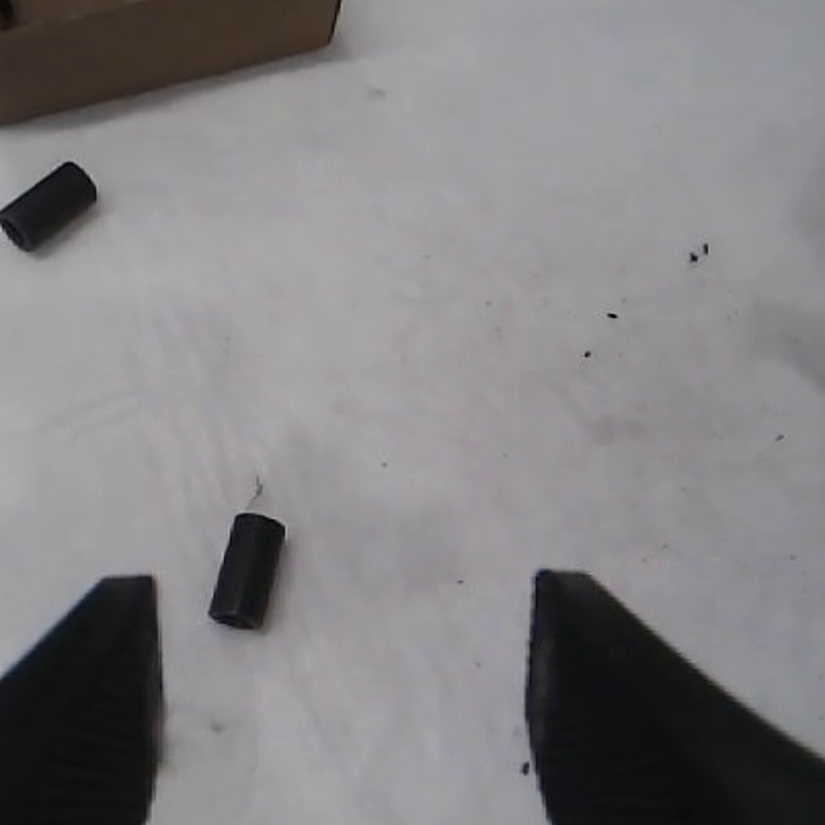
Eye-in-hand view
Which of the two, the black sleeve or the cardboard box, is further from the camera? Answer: The cardboard box.
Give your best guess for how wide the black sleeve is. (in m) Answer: Around 0.018 meters.
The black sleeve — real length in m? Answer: Around 0.036 meters.
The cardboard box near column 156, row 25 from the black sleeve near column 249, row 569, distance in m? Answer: Around 0.205 meters.
